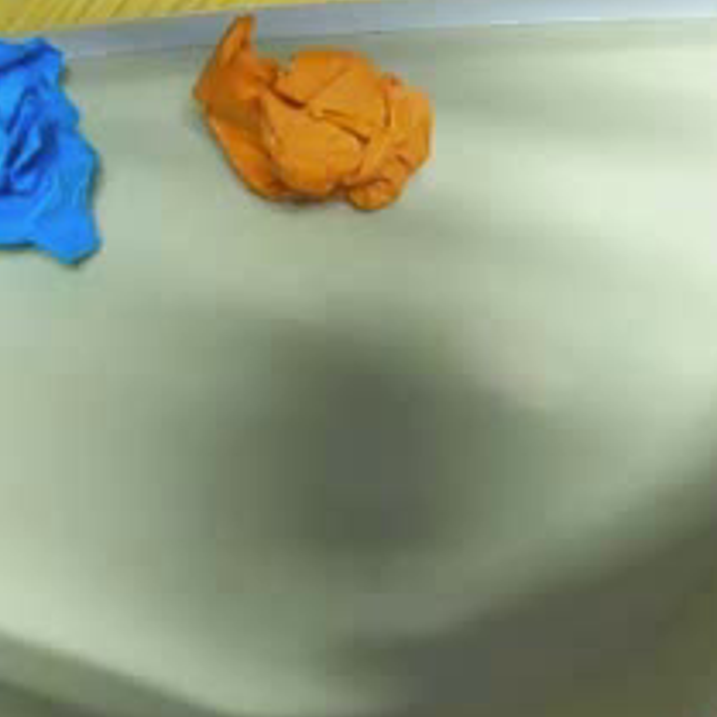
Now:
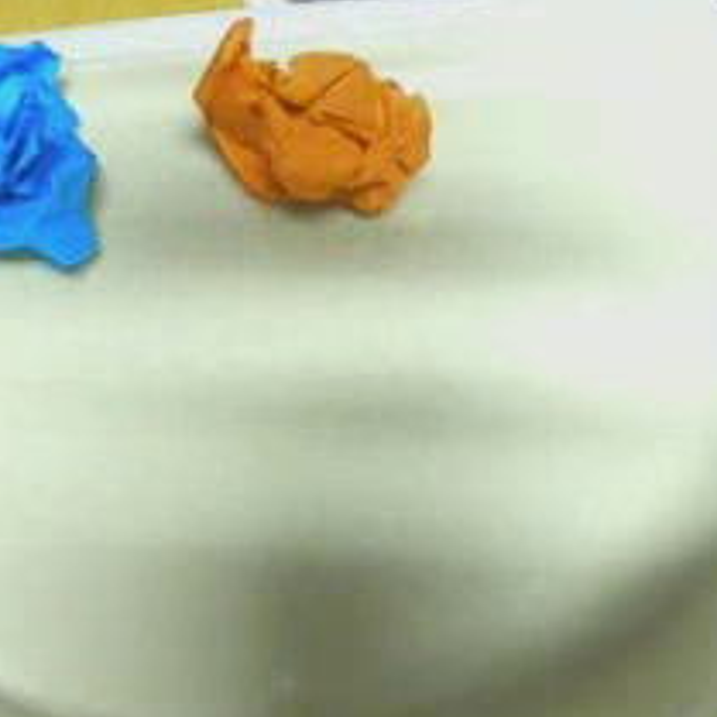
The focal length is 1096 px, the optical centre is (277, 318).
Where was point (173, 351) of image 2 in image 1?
moved
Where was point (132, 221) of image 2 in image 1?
moved
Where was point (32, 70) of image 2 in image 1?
moved
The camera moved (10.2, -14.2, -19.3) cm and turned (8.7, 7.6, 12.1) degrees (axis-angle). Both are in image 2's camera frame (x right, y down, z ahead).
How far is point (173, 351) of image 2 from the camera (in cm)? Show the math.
In image 1: it moved, so can't triangulate
Depth by eye: about 17.6 cm
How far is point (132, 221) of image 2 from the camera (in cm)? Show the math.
In image 1: it moved, so can't triangulate
Depth by eye: about 18.5 cm
